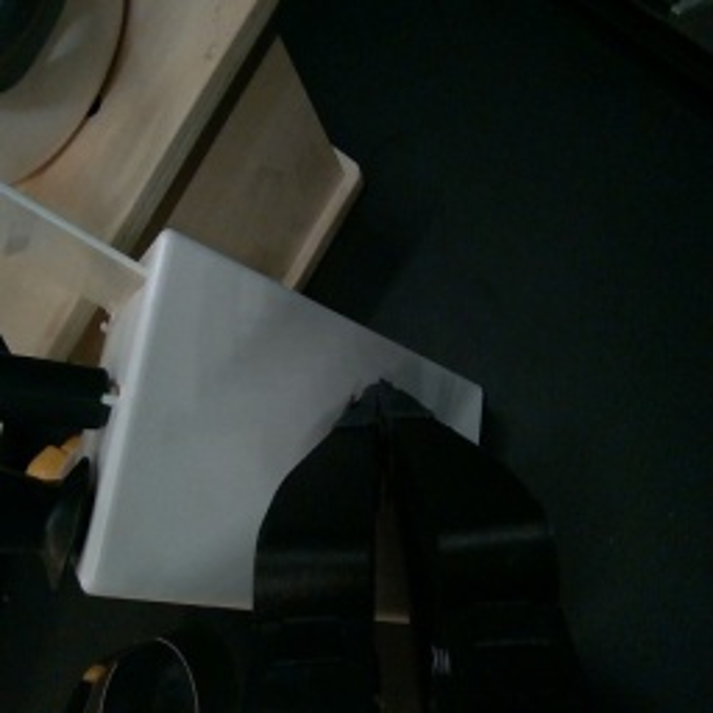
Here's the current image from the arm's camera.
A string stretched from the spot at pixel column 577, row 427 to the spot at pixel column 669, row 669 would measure 7.0 cm.
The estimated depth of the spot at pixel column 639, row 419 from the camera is 17.6 cm.
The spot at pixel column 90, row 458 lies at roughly 10.8 cm from the camera.
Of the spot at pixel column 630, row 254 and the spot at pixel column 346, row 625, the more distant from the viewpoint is the spot at pixel column 630, row 254.
